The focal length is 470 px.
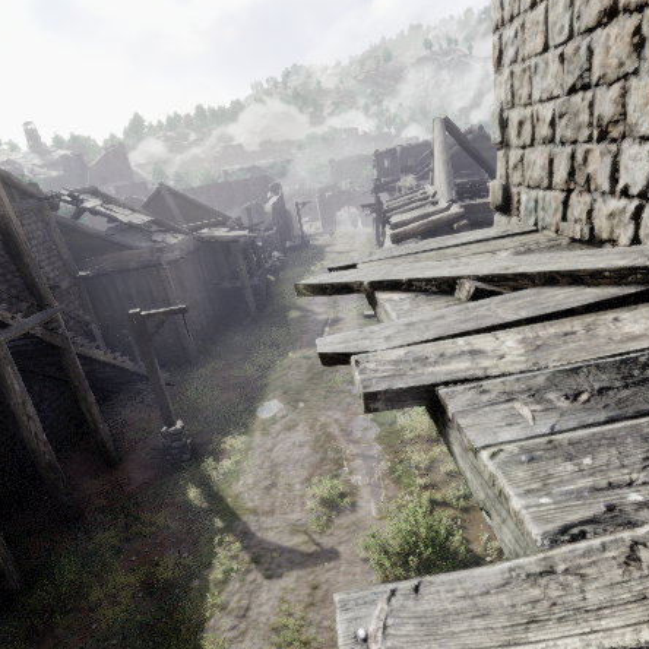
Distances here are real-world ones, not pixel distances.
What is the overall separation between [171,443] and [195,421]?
249 centimetres

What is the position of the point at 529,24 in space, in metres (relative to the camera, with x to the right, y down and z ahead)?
(2.00, -2.90, 4.54)

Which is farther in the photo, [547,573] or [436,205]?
[436,205]

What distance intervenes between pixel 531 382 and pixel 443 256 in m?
2.78

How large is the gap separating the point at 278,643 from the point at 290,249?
42544 mm

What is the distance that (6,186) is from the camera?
1556cm

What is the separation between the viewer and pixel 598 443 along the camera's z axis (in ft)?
5.28

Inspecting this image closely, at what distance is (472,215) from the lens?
55.3 ft

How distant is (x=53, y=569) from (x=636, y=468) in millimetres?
11598

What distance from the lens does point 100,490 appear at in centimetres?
1340

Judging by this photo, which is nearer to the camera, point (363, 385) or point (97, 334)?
point (363, 385)

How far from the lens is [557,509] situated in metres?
1.36

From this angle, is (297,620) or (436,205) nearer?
(297,620)

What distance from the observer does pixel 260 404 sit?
16974 millimetres

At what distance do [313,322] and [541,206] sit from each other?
2023 cm

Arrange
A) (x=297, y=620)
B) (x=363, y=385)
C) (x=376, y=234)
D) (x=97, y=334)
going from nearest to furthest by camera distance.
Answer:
1. (x=363, y=385)
2. (x=297, y=620)
3. (x=97, y=334)
4. (x=376, y=234)

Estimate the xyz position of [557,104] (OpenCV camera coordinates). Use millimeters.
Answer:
(2155, -2023, 4293)

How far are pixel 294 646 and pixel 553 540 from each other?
7.93 meters

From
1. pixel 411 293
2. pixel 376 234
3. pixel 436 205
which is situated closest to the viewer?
pixel 411 293

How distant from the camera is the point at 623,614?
39.8 inches

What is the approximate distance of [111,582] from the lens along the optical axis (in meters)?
9.66

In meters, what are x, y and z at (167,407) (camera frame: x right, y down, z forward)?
(-4.50, 2.40, 13.56)

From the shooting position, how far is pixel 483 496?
1664 millimetres
